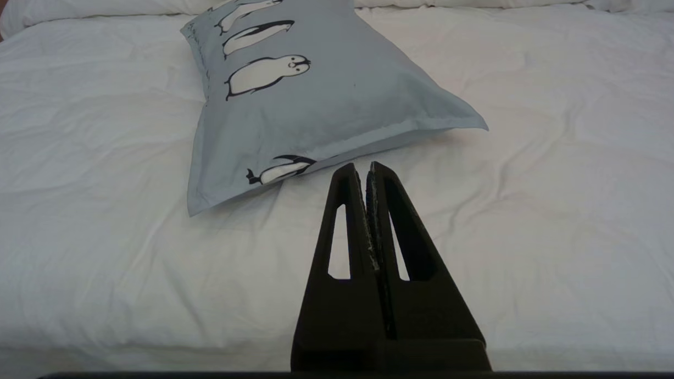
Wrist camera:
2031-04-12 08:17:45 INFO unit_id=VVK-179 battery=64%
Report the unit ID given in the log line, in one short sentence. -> The unit ID is VVK-179.
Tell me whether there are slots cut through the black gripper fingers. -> Yes, there are.
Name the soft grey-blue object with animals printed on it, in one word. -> Pillow
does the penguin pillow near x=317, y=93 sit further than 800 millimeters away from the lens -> no
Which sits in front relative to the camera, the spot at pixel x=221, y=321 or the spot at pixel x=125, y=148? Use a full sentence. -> When the spot at pixel x=221, y=321 and the spot at pixel x=125, y=148 are compared by distance to the camera, the closer is the spot at pixel x=221, y=321.
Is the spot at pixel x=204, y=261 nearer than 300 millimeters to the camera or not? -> no
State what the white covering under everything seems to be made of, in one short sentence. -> It seems to be made of fabric.
